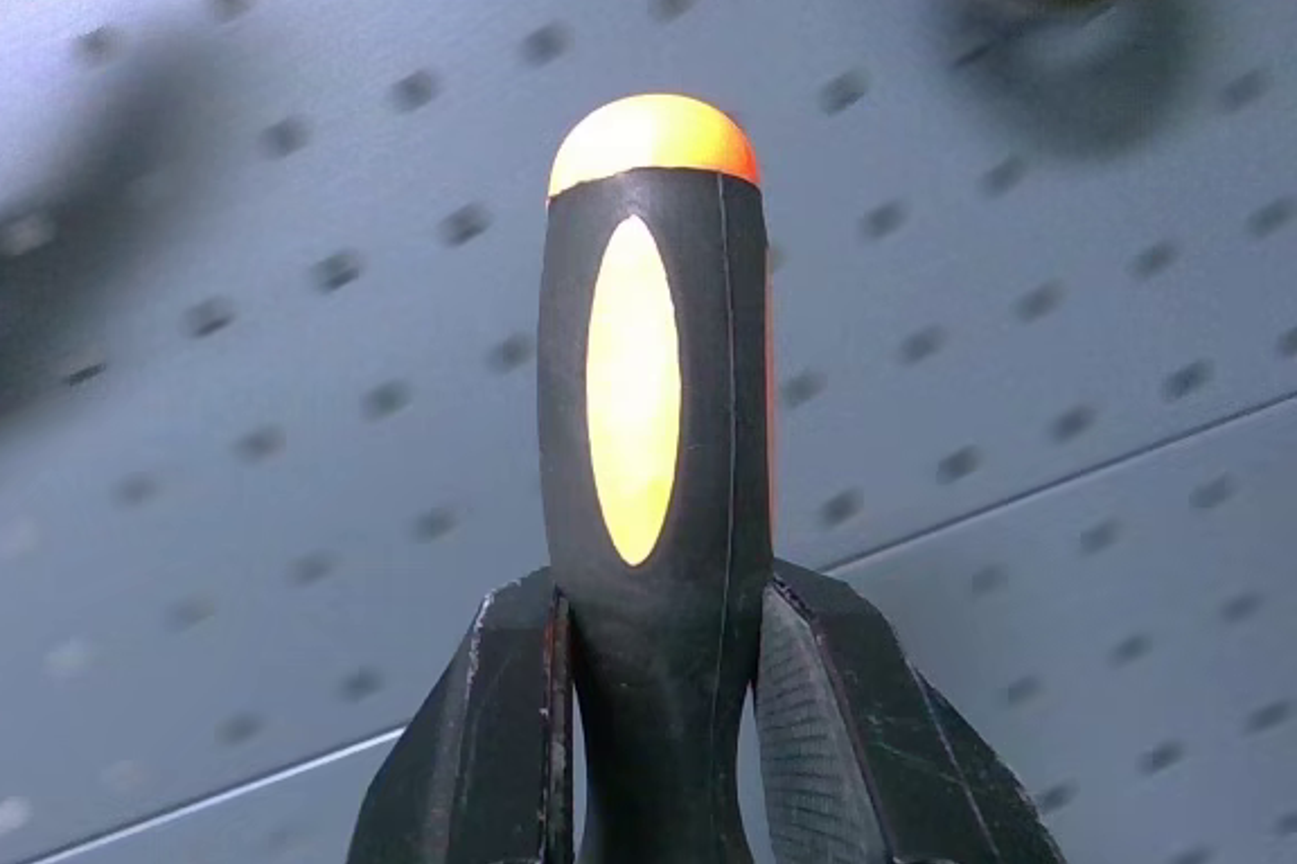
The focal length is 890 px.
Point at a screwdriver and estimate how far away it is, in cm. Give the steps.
Location: (653, 366)
Opposite edges: (553, 572), (769, 570)
Apparent size = √((769 − 553)² + (572 − 570)²) = 216 px
True size ≈ 2.2 cm
Distance from the camera = focal length × true size ÷ apparent size = 890 × 2.2 ÷ 216 = 9.1 cm
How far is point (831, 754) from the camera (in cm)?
7.0
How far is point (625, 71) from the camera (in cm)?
17.2
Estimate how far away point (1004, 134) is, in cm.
17.8
